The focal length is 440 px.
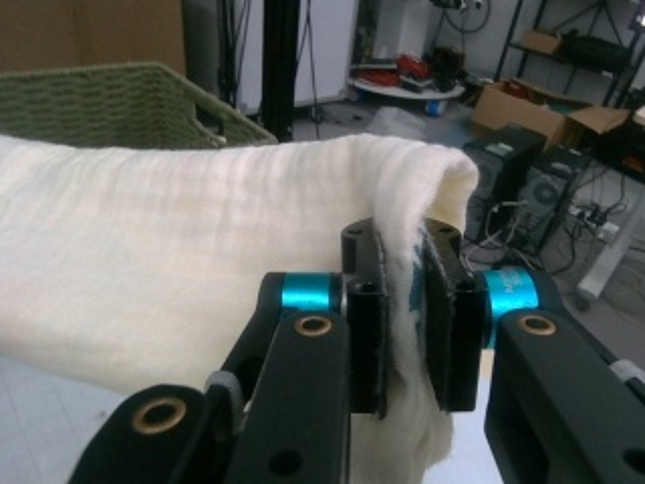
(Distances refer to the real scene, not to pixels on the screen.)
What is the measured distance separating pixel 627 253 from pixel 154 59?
6.883ft

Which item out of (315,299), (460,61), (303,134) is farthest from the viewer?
(460,61)

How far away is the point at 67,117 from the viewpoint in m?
0.52

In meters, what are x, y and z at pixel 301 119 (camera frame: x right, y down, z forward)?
(-0.117, -0.701, 2.533)

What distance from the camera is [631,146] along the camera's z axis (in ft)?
7.57

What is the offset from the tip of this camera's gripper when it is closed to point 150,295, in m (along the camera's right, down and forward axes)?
(-0.076, 0.012, 0.045)

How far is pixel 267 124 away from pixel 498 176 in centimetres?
82.3

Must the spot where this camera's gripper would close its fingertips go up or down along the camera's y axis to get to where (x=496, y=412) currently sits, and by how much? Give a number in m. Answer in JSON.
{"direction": "down", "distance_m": 0.022}

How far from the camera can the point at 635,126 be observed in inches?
88.88

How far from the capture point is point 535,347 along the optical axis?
62 mm

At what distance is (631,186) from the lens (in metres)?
2.23

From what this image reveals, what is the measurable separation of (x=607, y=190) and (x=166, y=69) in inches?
91.27

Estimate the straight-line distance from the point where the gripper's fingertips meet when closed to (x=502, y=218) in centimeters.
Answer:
165.3

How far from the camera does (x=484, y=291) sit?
0.243 ft

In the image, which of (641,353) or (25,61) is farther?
(25,61)

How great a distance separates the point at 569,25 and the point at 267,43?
2342mm

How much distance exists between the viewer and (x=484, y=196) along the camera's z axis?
1.57 metres

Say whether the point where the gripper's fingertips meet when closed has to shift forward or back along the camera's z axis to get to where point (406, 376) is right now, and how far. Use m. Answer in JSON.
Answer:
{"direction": "back", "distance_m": 0.027}

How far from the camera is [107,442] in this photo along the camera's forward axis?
0.05 metres

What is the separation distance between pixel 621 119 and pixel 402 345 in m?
2.73

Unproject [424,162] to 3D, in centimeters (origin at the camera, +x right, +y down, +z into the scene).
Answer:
(2.4, -1.9, 10.2)

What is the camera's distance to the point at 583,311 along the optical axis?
142.8 centimetres

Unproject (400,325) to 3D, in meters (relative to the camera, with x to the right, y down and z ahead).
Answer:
(0.016, 0.017, 0.087)

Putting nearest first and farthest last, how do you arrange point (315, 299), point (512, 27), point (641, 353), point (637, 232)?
point (315, 299) < point (641, 353) < point (637, 232) < point (512, 27)

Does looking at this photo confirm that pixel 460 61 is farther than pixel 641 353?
Yes

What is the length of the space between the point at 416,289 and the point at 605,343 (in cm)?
154.1

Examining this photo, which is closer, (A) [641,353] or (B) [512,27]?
(A) [641,353]
